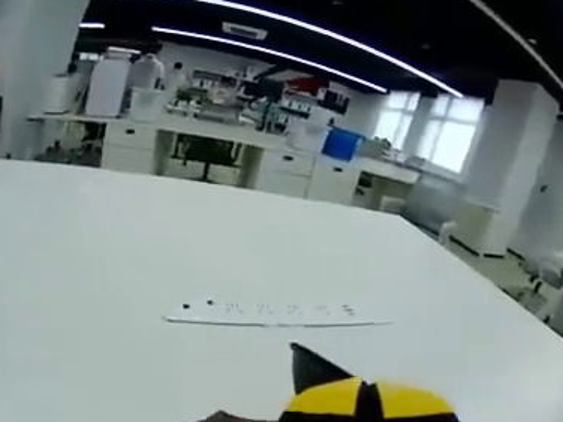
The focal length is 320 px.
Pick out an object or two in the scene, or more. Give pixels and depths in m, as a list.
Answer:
- thin marked strip (268, 315): 0.397 m

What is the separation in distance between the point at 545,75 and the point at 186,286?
442.2cm

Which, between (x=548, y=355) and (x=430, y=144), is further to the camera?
(x=430, y=144)

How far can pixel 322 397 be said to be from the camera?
92 millimetres

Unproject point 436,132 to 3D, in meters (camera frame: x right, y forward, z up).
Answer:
(2.730, 5.178, 1.519)

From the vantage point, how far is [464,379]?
31.6 cm

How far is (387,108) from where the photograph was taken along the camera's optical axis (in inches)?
224.97

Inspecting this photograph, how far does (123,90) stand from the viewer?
6.317ft

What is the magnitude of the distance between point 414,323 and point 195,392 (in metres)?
0.343

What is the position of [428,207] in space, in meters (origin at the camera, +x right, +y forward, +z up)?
(1.222, 2.449, 0.051)

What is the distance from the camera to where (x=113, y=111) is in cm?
195.2

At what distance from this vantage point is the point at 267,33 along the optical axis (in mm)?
5296

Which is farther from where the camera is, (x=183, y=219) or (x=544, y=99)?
(x=544, y=99)

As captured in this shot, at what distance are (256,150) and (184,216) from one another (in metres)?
1.852

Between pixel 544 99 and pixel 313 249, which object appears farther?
pixel 544 99

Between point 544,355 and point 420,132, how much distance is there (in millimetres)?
5941

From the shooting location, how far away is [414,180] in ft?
9.208

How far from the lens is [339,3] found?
3537 mm
